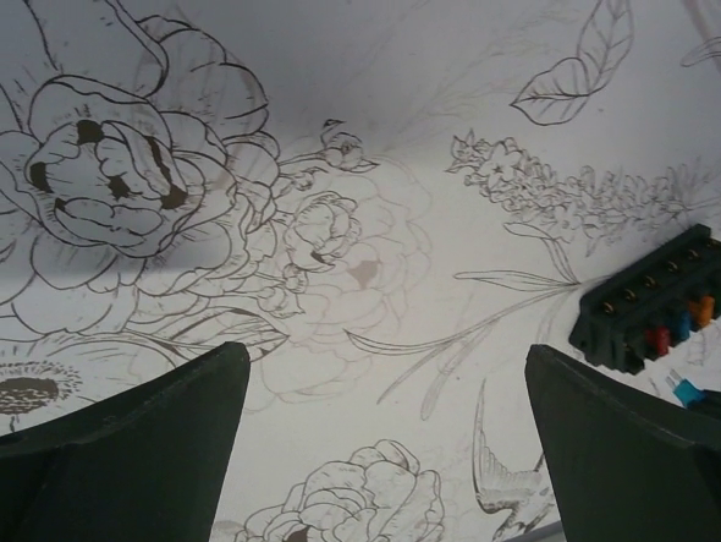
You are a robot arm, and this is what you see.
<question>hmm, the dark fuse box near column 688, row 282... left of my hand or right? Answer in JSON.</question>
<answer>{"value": "right"}</answer>
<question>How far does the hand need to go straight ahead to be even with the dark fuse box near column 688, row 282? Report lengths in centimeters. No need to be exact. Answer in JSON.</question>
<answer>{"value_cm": 9}</answer>
